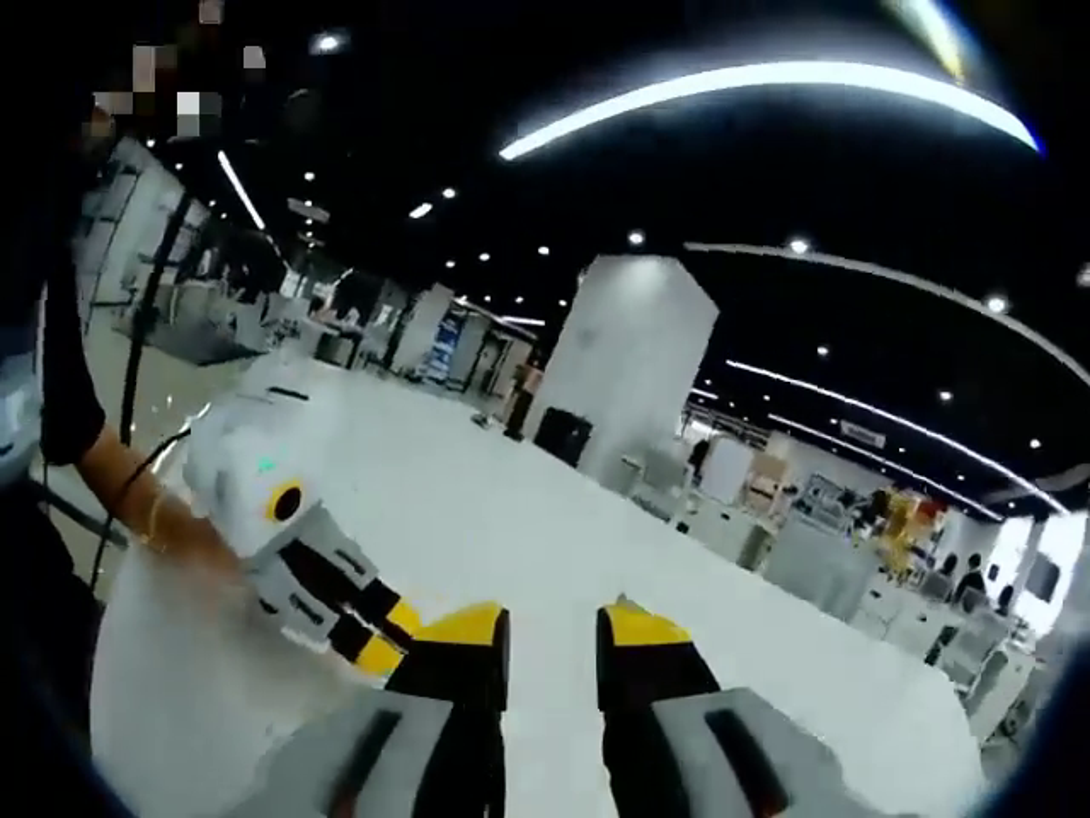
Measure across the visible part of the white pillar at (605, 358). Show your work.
Actual size ≈ 139.7 cm
Edge pixels: (560, 341), (688, 391)
Size in the image = √((688 - 560)² + (391 - 341)²) = 137 px
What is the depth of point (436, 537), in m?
0.475
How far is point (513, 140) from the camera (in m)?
1.911
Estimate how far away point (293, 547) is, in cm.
18.1
